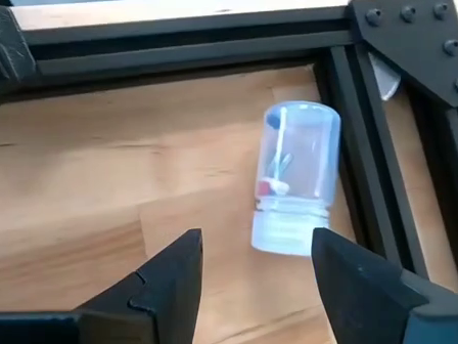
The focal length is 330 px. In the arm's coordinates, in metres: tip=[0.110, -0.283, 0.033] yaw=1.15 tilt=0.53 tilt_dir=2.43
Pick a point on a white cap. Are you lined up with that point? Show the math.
White cap: at (282, 229)
Spot straight below the gripper: (235, 239)
Gap right in the image ~ 0.015 m
Gap up in the image ~ 0.005 m
Image right, in the arm's axes = (cos(yaw), sin(yaw)) = (cos(1.15), sin(1.15)) = (0.408, 0.913)
Image up, in the arm's axes = (-sin(yaw), cos(yaw)) = (-0.913, 0.408)
Move = gap right * image right + gap up * image up = 0.015 * (0.408, 0.913) + 0.005 * (-0.913, 0.408) = (0.002, 0.016) m
New position = tip + move = (0.110, -0.283) + (0.002, 0.016) = (0.112, -0.267) m
Length of the move = sqrt(0.002**2 + 0.016**2) = 0.016 m
Lined up (within 0.02 m)? 0.016 < 0.02, so yes
